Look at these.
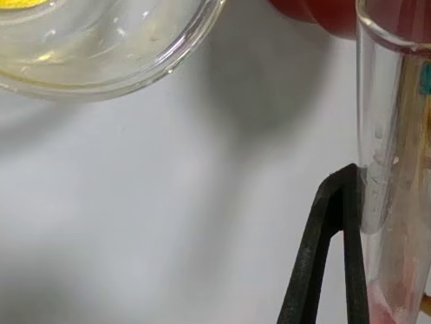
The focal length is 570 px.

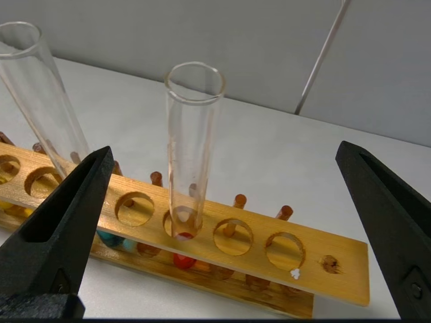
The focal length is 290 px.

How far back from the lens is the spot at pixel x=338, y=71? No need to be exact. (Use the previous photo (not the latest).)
27 centimetres
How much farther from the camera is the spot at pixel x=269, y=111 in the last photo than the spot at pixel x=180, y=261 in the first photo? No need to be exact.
12 centimetres
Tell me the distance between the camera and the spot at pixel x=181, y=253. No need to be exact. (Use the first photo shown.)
22 centimetres
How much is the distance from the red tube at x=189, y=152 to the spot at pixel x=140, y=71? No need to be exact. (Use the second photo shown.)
29 centimetres
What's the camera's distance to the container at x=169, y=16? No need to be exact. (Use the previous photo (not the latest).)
16 centimetres
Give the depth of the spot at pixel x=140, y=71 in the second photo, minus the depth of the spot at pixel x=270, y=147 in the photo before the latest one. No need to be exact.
12 centimetres
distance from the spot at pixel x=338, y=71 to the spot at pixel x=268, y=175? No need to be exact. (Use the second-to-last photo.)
6 centimetres
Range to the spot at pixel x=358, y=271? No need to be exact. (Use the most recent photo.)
16 centimetres
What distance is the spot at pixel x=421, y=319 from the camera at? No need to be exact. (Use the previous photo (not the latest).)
44 centimetres
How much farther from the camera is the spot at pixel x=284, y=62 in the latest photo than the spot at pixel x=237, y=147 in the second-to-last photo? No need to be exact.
7 centimetres
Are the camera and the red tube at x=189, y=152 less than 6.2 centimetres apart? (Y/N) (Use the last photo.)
N
